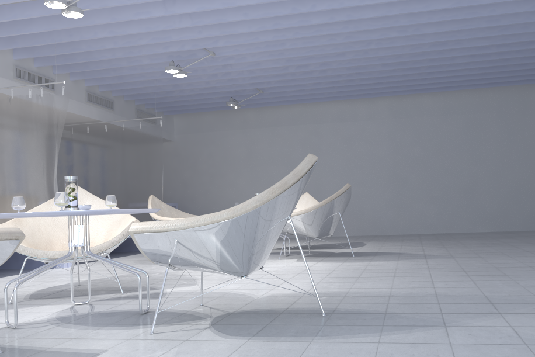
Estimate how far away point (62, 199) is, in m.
2.401
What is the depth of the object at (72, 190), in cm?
269.4
